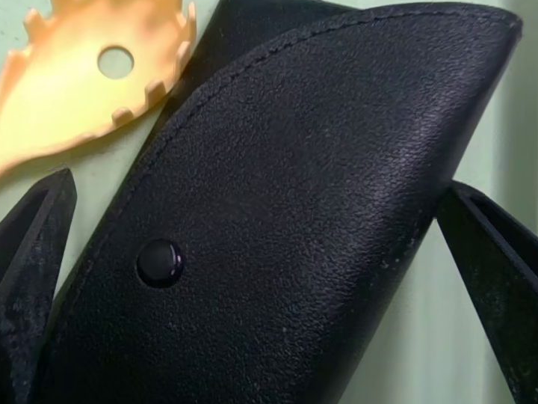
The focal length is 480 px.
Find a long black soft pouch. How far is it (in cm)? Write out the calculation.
Pixel: (290, 177)
Edge pixels: (134, 163), (390, 298)
Apparent span = √((390 - 134)² + (298 - 163)²) = 289 px
True span ≈ 5.9 cm
Depth = focal length · true span / apparent span = 480 · 5.9 / 289 = 9.8 cm
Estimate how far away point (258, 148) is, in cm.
9.5
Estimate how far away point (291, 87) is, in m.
0.097
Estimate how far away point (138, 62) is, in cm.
13.3
